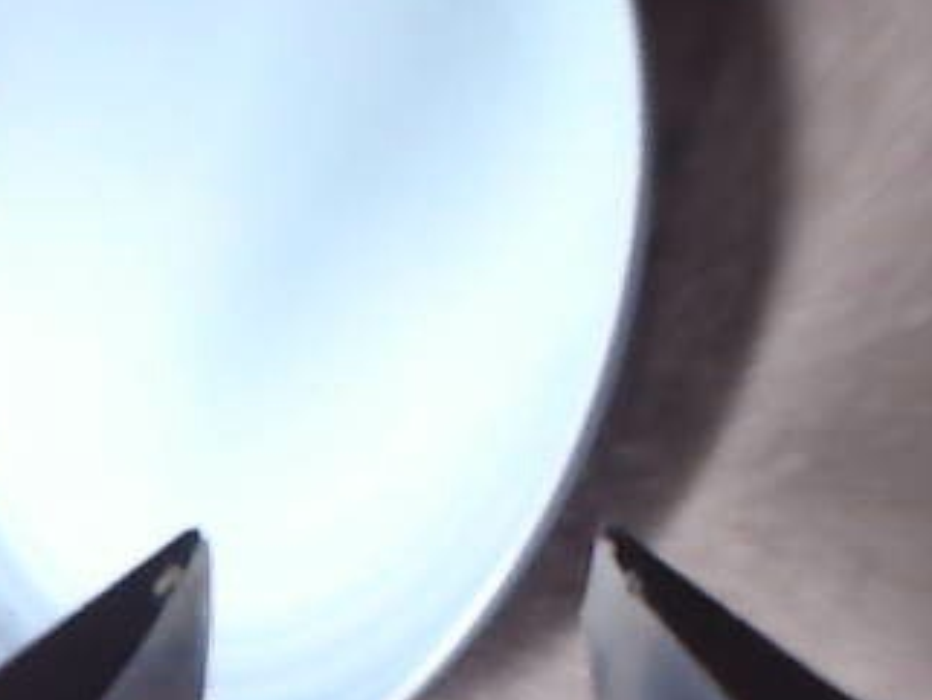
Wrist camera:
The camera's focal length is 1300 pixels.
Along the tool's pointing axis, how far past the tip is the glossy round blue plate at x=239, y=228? 12.3 cm
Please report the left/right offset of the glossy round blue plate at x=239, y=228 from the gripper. Left 3.1 cm
